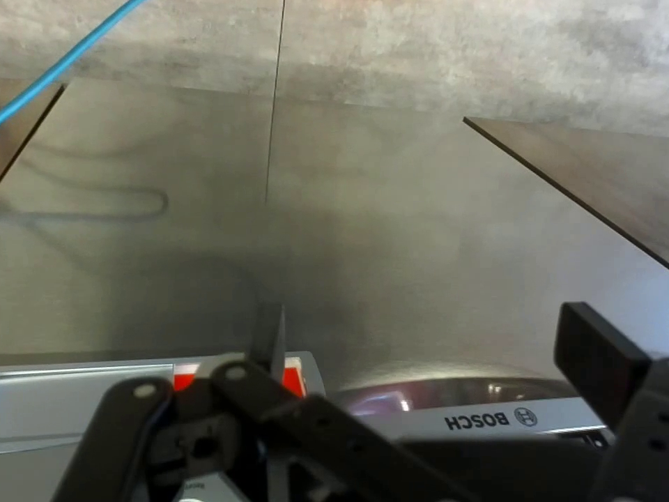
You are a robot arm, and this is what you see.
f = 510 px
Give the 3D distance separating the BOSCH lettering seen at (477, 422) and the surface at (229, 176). approx 33.2 centimeters
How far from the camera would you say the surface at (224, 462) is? Estimated at 11.5 centimeters.
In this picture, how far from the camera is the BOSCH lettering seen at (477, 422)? 25.7 centimeters from the camera.
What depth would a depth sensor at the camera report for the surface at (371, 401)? About 27.3 centimeters from the camera.
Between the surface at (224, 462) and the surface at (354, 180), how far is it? Around 44.4 centimeters, point to point.
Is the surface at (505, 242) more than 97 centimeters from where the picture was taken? No
